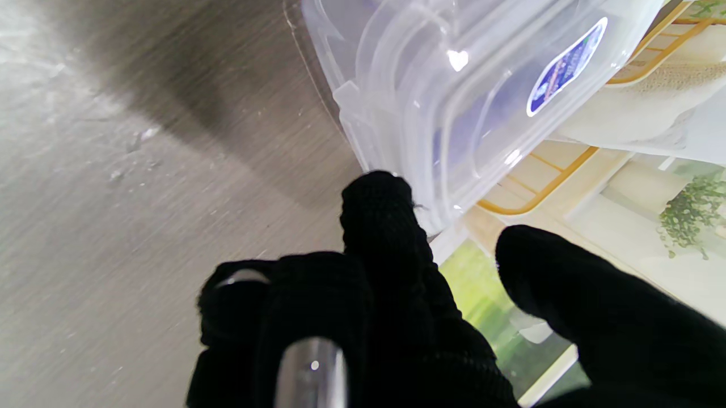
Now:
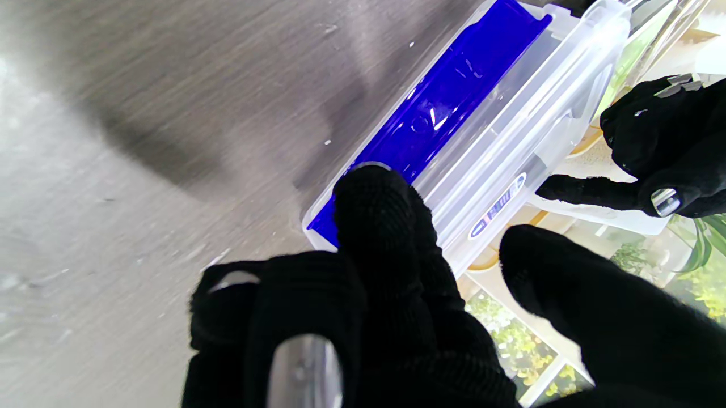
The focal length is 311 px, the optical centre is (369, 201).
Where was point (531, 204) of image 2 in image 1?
[576, 140]
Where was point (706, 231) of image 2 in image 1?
out of view
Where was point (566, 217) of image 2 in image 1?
[621, 152]
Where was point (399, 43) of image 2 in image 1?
out of view
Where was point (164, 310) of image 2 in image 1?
[105, 186]
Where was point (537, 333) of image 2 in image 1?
hidden
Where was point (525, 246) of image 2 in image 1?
on the gripper
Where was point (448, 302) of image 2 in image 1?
on the gripper
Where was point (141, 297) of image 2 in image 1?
[60, 155]
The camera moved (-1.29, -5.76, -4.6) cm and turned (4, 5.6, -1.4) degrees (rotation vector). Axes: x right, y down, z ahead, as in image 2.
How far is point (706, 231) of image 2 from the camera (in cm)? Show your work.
Same point in image 1: out of view, so can't triangulate
Estimated depth ≈ 42.0 cm
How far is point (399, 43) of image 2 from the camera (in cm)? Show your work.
Same point in image 1: out of view, so can't triangulate
Estimated depth ≈ 15.7 cm
